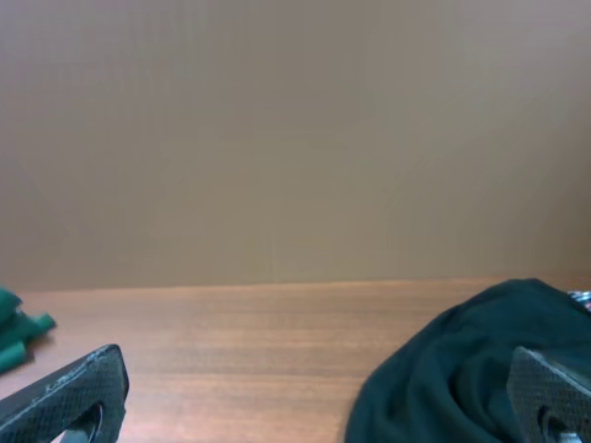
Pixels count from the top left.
Quick one: depth of the point at (347, 53)? Use metres. Answer in JSON. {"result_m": 0.535}
What's the depth of the point at (367, 163) in this frame? Use metres. Answer in JSON. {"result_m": 0.580}
the depth at the point at (426, 388)? Use metres. Answer in JSON. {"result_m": 0.298}
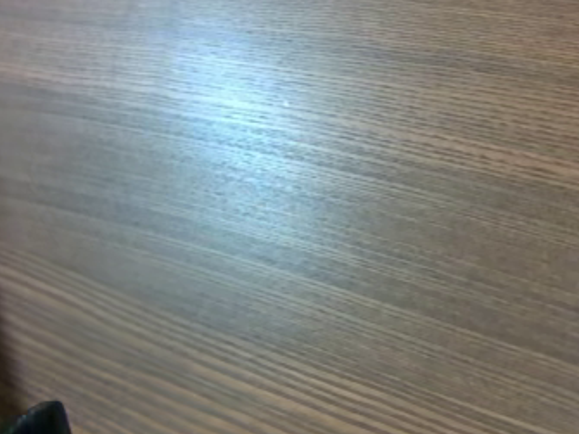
Quick one: depth of the point at (170, 242)? Use metres. Answer in JSON. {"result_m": 0.367}
What's the depth of the point at (120, 185) in this frame? Use metres. Answer in JSON. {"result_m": 0.390}
the depth at the point at (279, 177)? Use metres. Answer in JSON. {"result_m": 0.338}
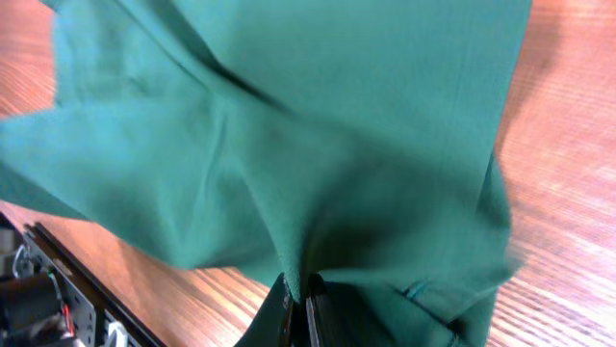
Quick one: depth of the point at (24, 222)? Use metres. Answer in JSON. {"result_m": 0.531}
What's the depth of the point at (402, 206) in this frame? Use metres. Answer in JSON. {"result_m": 0.176}
the depth at the point at (555, 40)? Use metres. Answer in JSON. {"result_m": 0.139}
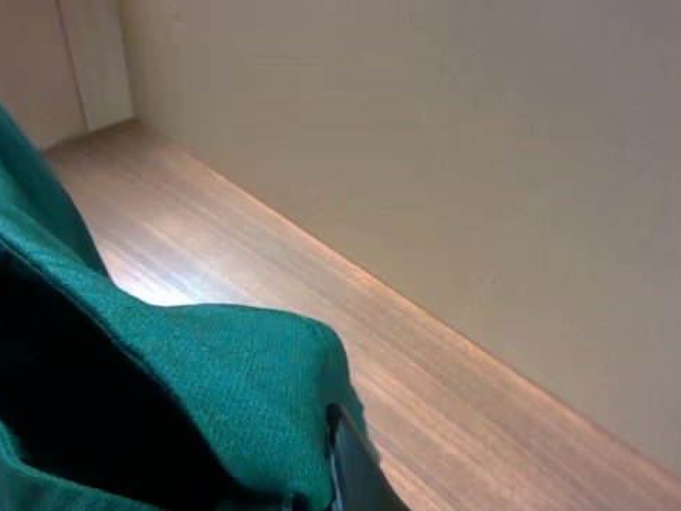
Quick one: depth of the point at (417, 185)? Use metres. Answer in JSON. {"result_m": 0.626}
What's the depth of the point at (108, 268) in this frame? Use metres. Answer in JSON. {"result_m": 0.693}
the depth at the point at (546, 437)? Use metres. Answer in JSON. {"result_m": 0.616}
